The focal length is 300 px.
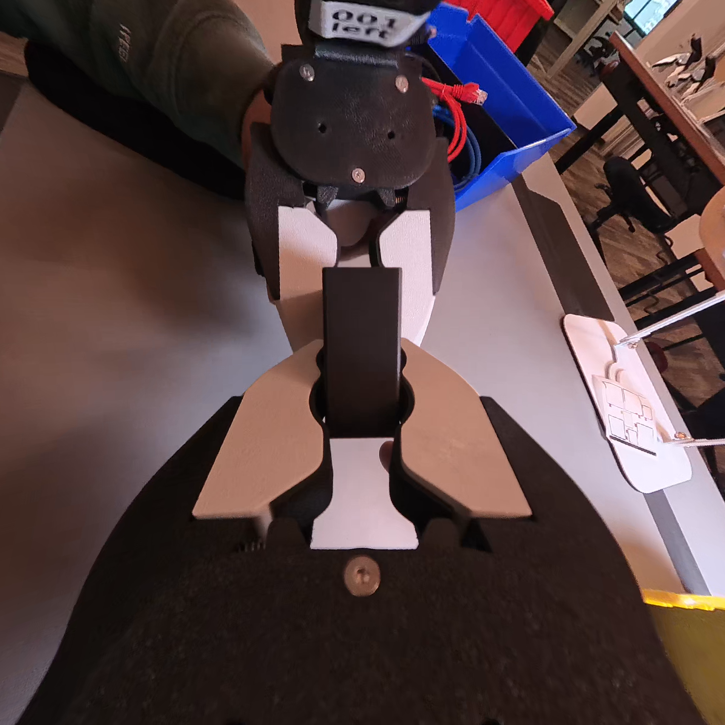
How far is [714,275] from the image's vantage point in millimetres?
1167

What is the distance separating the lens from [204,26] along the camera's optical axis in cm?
16.6

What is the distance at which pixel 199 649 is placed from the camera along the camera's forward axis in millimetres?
42

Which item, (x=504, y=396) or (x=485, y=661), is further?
(x=504, y=396)

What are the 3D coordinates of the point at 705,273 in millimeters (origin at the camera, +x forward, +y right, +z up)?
(1312, 1482, 382)

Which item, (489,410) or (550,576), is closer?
(550,576)

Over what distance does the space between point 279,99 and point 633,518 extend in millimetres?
455

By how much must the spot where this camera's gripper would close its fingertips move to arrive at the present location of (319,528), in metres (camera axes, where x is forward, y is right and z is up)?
(0.039, -0.026, -0.108)

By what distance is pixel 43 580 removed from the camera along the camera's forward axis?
0.13 m

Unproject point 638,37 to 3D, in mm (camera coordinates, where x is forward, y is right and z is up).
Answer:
(4361, 3961, 4659)

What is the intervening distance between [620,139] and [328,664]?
6.00 metres

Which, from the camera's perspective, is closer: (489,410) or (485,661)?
(485,661)

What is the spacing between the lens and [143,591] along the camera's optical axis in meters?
0.05

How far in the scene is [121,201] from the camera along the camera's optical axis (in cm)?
20.7

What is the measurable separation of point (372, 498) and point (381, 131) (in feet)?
0.67

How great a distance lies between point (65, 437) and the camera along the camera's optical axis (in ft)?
0.49

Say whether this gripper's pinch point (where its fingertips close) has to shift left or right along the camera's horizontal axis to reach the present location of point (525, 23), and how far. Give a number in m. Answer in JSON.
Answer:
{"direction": "right", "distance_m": 0.326}

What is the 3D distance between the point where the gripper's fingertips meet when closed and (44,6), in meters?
0.26

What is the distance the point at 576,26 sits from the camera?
15.919 feet

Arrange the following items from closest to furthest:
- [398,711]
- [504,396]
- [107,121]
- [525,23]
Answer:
[398,711] < [107,121] < [504,396] < [525,23]

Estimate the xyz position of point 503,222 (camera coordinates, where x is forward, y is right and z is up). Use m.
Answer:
(0.446, 0.207, 0.205)

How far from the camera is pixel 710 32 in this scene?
3.23 meters

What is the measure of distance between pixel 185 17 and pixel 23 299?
17.4 cm

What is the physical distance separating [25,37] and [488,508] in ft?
1.19

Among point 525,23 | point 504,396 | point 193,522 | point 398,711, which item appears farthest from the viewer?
point 525,23

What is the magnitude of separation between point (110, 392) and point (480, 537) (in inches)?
7.54

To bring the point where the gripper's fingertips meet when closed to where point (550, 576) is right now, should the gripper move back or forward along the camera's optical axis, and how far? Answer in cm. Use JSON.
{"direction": "back", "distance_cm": 9.1}
